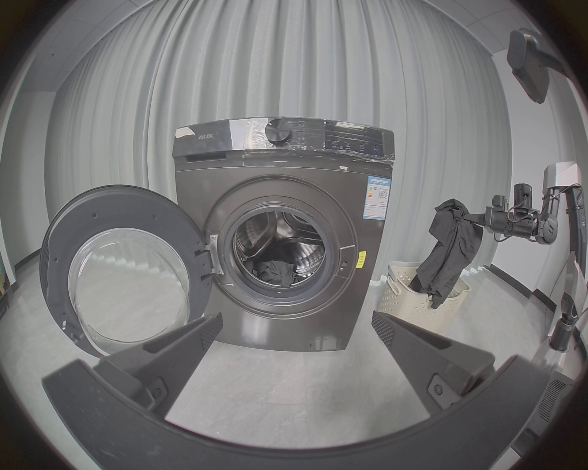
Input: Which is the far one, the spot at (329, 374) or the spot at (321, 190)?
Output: The spot at (329, 374)
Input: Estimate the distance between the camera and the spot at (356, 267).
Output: About 45.1 cm
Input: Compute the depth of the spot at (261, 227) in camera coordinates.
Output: About 72.9 cm
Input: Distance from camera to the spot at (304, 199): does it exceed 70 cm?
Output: No
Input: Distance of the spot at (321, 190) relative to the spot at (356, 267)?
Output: About 24.7 cm
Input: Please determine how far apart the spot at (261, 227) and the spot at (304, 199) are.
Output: About 37.8 cm
